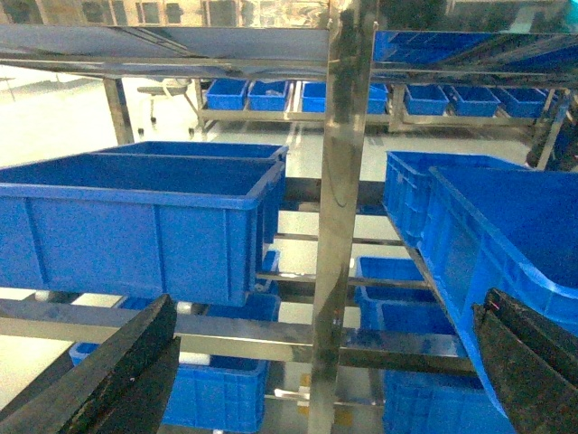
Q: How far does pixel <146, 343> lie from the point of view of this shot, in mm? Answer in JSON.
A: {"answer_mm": 82}
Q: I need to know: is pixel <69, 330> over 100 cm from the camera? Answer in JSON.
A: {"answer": false}
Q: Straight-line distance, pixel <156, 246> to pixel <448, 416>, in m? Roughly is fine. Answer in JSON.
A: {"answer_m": 0.65}
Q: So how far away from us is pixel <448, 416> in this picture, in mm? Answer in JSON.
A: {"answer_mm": 724}
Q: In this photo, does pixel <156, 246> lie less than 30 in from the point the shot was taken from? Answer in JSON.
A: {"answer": true}
